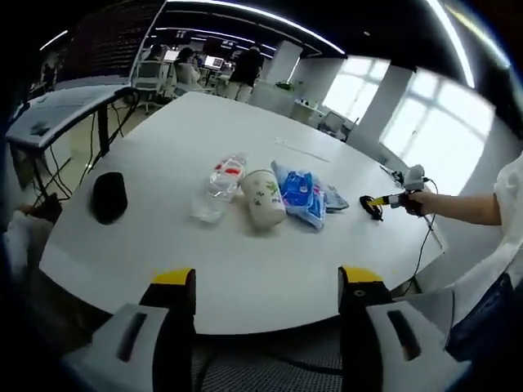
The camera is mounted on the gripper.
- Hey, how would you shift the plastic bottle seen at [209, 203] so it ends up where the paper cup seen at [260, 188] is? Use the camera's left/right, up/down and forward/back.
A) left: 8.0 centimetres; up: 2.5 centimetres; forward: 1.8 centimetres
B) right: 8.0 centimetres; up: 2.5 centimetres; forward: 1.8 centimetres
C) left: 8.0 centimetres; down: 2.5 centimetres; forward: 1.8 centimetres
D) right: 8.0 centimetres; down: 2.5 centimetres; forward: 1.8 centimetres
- B
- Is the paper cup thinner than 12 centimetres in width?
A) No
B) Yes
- B
